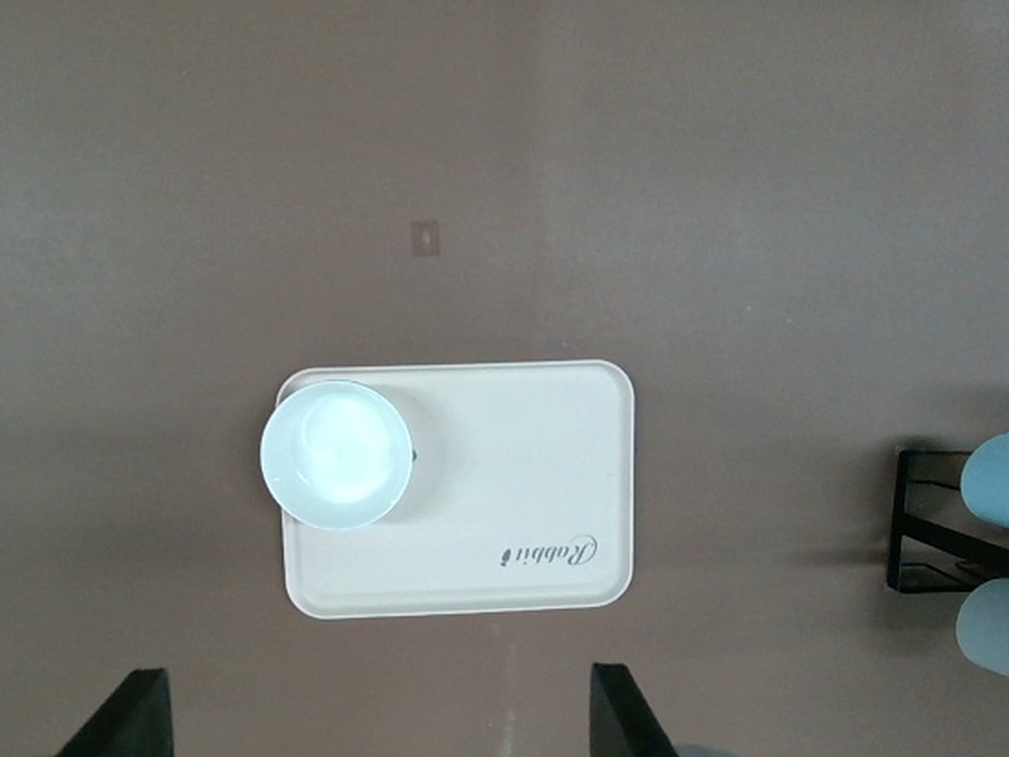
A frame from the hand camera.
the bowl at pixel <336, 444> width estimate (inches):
4.7
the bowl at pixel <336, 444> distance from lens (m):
0.593
